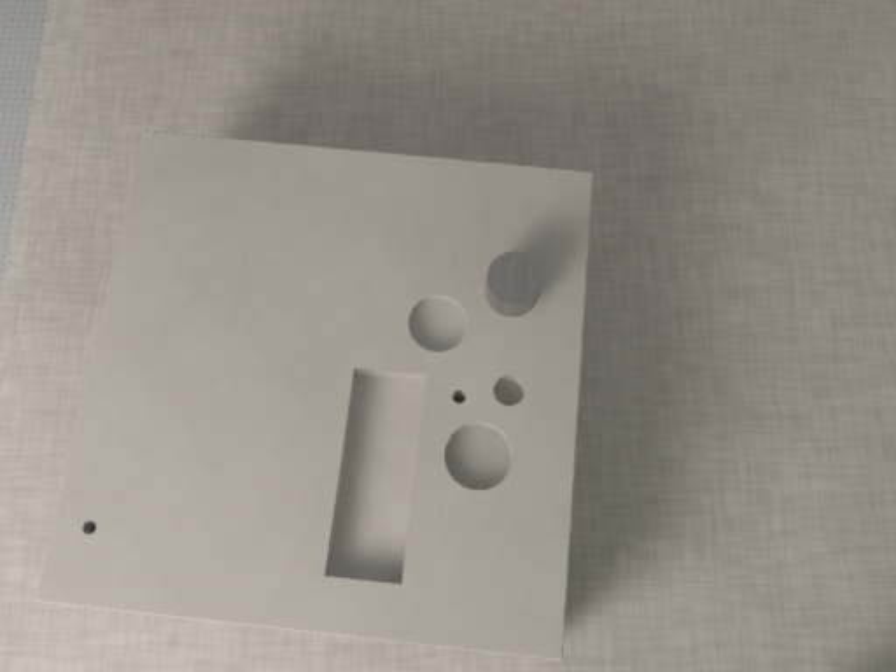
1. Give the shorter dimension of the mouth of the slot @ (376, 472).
approx. 28 mm
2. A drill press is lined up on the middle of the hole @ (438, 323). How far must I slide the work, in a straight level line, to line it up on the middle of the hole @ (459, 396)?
approx. 30 mm
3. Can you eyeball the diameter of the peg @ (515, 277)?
approx. 21 mm
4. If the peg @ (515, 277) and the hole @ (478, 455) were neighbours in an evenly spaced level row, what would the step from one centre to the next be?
approx. 66 mm
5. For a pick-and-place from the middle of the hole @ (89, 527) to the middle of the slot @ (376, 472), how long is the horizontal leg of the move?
approx. 106 mm
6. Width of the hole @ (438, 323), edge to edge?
approx. 23 mm
